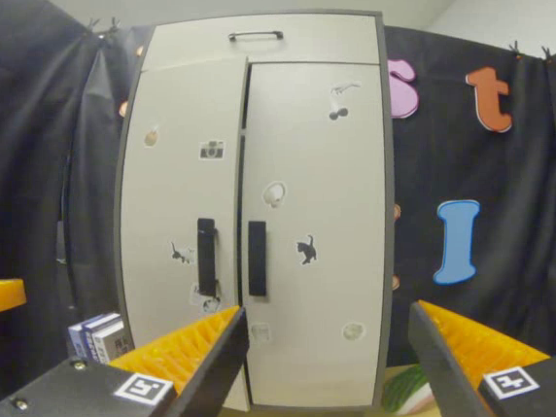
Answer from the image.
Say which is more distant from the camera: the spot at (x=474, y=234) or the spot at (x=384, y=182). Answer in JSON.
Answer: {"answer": "spot at (x=474, y=234)"}
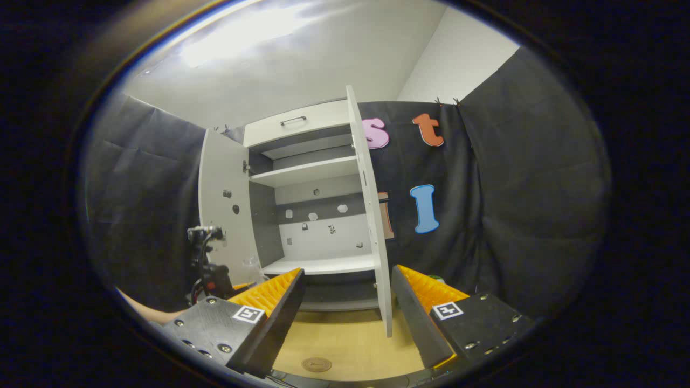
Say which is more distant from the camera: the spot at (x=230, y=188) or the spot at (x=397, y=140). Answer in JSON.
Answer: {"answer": "spot at (x=397, y=140)"}
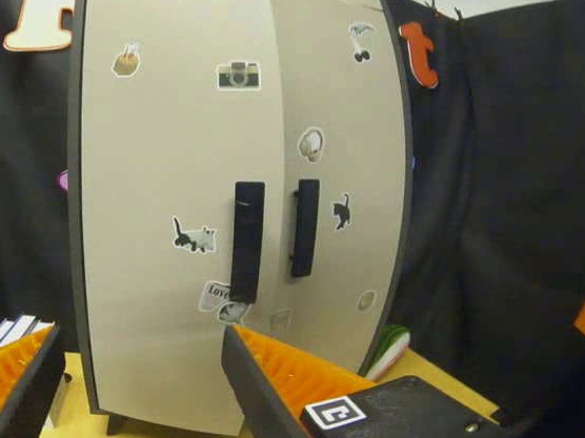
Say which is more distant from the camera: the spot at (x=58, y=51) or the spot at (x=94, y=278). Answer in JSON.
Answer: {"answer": "spot at (x=58, y=51)"}
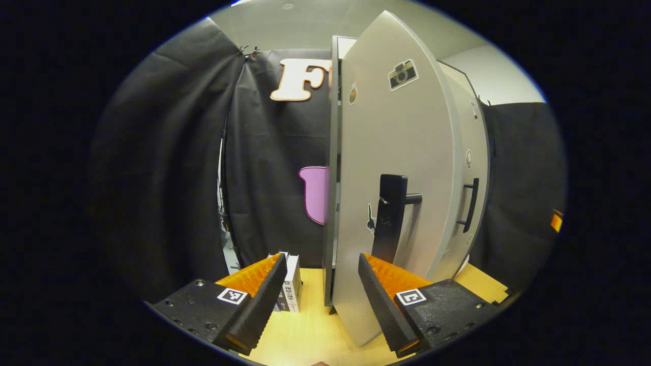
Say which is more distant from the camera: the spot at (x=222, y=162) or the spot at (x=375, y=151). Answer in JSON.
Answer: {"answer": "spot at (x=222, y=162)"}
